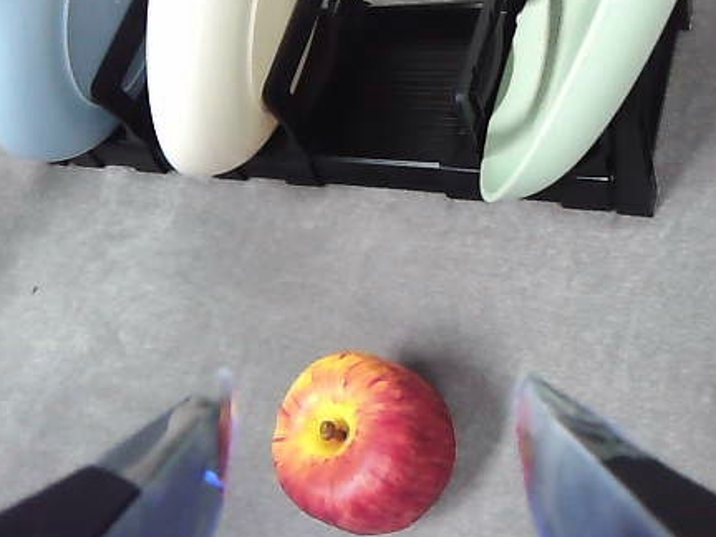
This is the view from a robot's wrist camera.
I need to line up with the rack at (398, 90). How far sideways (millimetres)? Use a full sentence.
The sideways correction needed to align the end effector with the rack is 13 mm right.

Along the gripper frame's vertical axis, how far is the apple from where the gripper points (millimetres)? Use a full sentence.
The vertical component of the apple's offset from the gripper axis, in the wrist image, is 92 mm down.

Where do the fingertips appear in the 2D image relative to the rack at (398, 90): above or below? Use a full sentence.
The fingertips appear below the rack at (398, 90) in the 2D image.

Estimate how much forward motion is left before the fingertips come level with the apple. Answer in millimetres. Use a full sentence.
Depth-wise, along the approach, the apple lies in front of the fingers by 116 mm.

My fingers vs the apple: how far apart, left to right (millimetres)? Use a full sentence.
Laterally, the apple lies away from the gripper tips by 4 mm left.

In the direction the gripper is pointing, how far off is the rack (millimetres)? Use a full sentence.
The rack lies ahead of the gripper tips, along the gripper axis, by 313 mm.

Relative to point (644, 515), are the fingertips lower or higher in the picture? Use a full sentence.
In the picture, the fingertips appear higher than point (644, 515).

